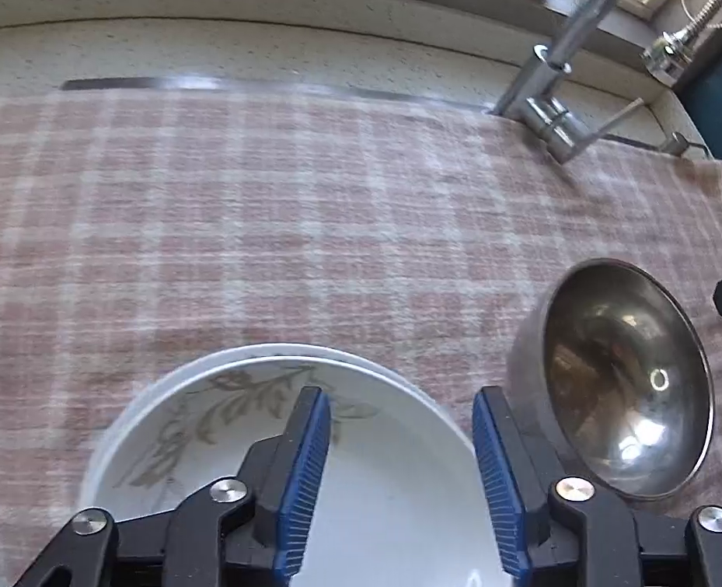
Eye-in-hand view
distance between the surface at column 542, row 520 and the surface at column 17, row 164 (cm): 33.8
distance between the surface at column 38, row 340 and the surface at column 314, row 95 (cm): 26.4
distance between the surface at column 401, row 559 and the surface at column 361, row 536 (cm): 2.3
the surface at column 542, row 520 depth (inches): 2.7
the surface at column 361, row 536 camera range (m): 0.214
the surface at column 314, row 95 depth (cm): 35.1
